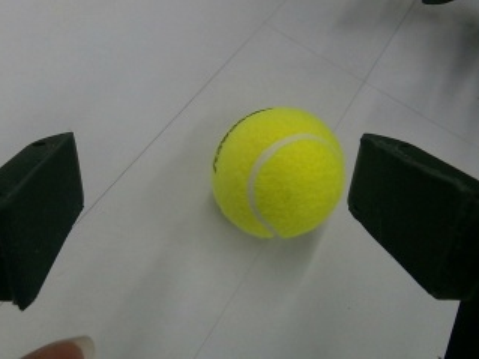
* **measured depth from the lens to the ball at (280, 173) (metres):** 0.141
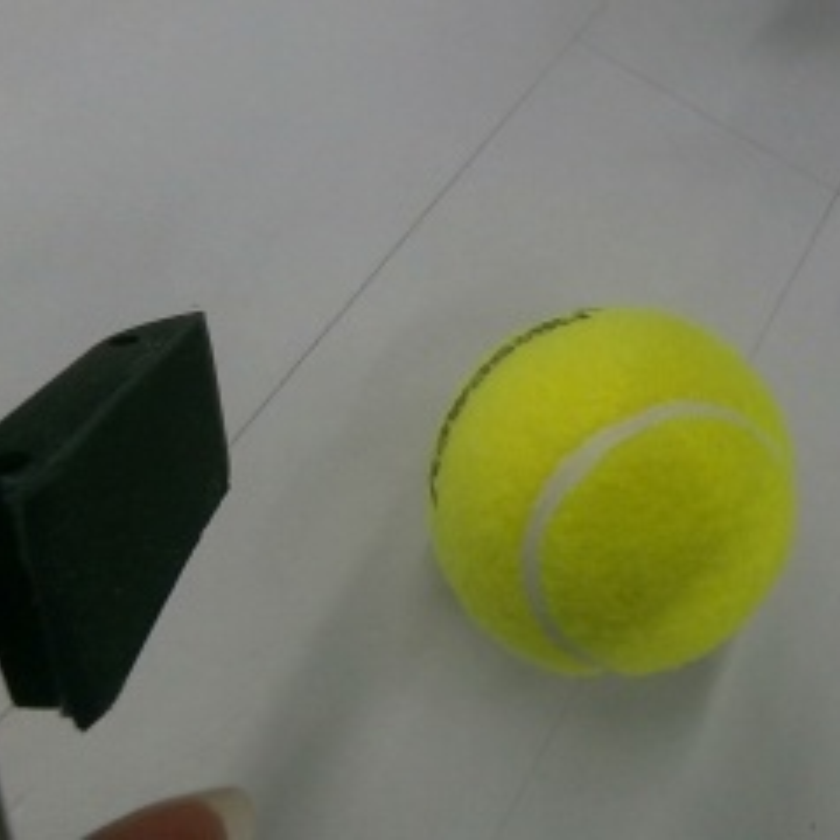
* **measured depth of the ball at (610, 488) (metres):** 0.113
